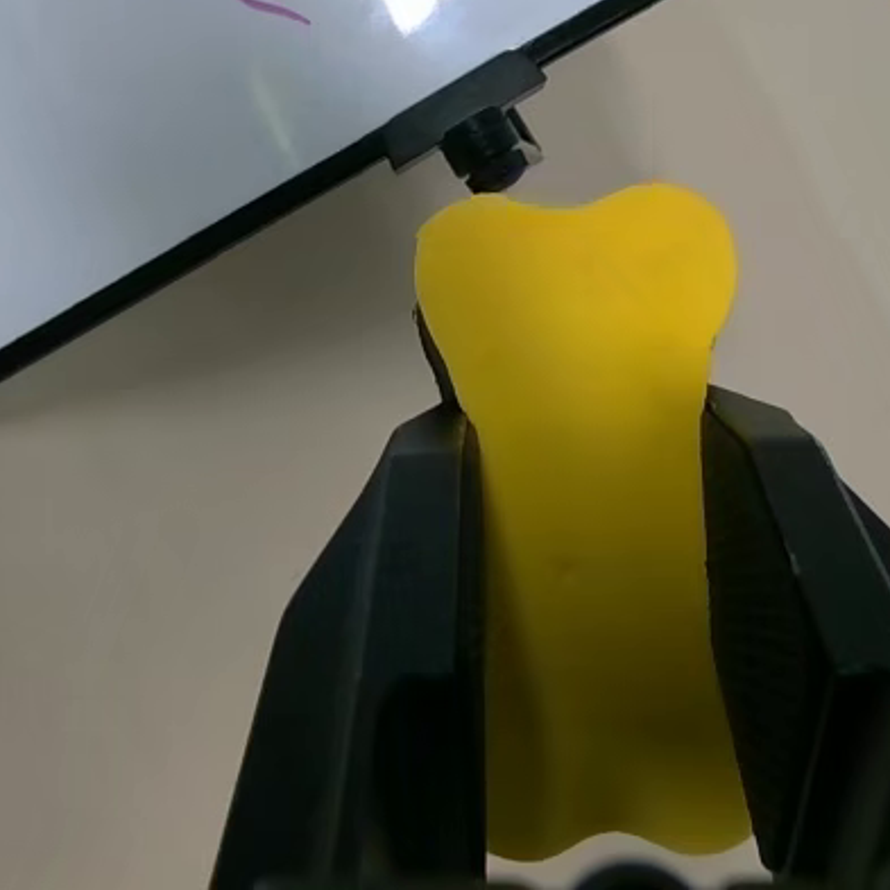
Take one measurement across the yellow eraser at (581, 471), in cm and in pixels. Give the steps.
True size ≈ 6.5 cm
Opposite edges: (574, 206), (591, 833)
Size in the image = sqrt((591 - 574)^2 + (833 - 206)^2) = 627 px
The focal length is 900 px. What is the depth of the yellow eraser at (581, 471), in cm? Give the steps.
Depth = focal length * true size / size in the image = 900 * 6.5 / 627 = 9.3 cm
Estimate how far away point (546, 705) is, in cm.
8.5
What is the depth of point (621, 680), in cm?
8.6
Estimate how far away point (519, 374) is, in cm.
9.0
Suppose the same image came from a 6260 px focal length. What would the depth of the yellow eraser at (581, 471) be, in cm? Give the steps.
Depth = focal length * true size / size in the image = 6260 * 6.5 / 627 = 64.9 cm
